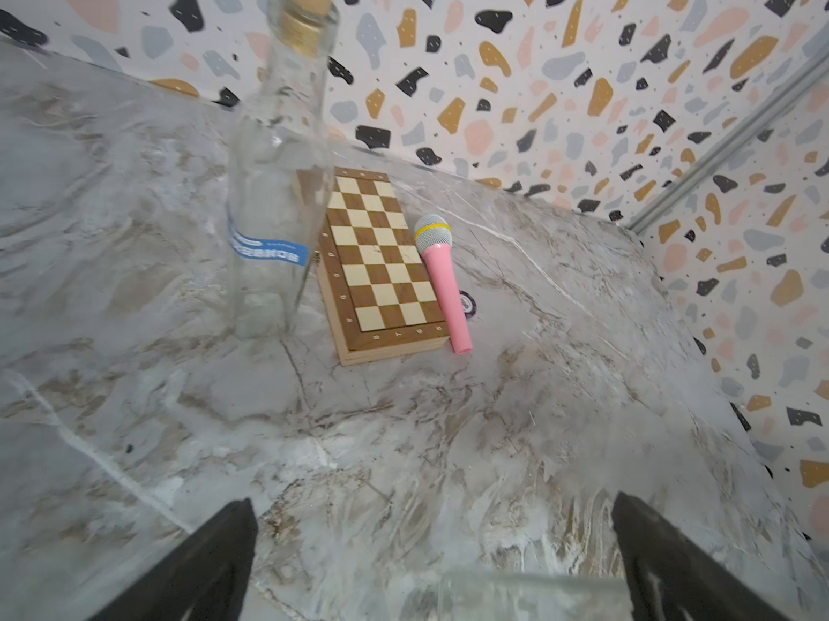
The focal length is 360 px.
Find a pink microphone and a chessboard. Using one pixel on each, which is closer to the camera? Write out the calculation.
Pink microphone: at (432, 234), depth ~ 45.3 cm
Chessboard: at (386, 316), depth ~ 37.7 cm
Comparison: 37.7 < 45.3
Closer to the camera: chessboard
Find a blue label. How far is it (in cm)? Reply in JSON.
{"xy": [254, 249], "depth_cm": 23.7}
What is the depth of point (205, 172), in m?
0.40
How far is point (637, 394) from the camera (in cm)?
55.3
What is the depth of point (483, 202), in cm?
62.2
